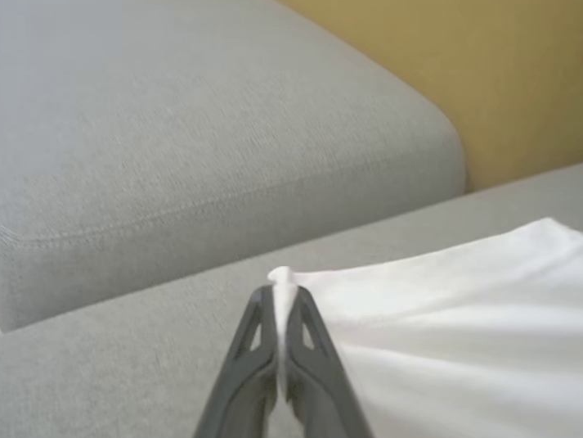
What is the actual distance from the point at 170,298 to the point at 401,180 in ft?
1.007

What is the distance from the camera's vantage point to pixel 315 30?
0.707 meters

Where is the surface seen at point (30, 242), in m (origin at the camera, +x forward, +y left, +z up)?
(0.327, 0.220, -0.020)

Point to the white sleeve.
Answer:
(475, 344)

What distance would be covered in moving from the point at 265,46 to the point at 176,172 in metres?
0.294

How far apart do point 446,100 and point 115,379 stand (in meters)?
0.555

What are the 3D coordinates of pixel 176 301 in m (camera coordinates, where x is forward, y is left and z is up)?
(0.253, 0.075, -0.054)

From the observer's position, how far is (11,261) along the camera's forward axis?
1.077ft

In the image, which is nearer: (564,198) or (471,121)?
(564,198)

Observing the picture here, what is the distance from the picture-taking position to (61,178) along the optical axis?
0.360m

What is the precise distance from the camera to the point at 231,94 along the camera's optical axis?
468 millimetres

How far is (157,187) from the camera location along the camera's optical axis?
36.8cm

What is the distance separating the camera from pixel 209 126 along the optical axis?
42.3cm

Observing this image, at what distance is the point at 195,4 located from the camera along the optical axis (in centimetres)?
72.3

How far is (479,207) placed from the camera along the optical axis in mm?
346

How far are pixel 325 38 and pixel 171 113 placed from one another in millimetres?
351

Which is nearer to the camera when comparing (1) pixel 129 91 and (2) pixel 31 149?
(2) pixel 31 149

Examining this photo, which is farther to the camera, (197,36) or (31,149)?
(197,36)
